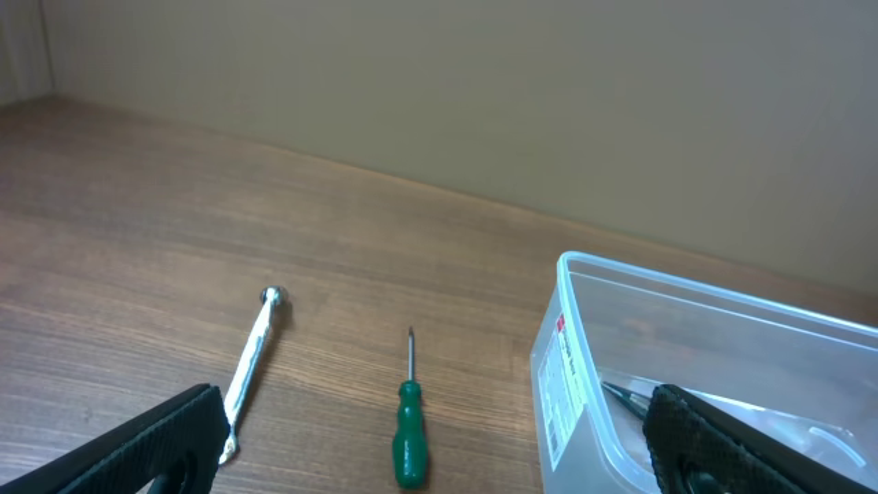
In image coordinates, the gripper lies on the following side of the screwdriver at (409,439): right.
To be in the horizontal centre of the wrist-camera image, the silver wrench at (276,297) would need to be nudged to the right.
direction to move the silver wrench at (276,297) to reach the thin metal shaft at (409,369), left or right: right
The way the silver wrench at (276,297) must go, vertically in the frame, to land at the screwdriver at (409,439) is down.
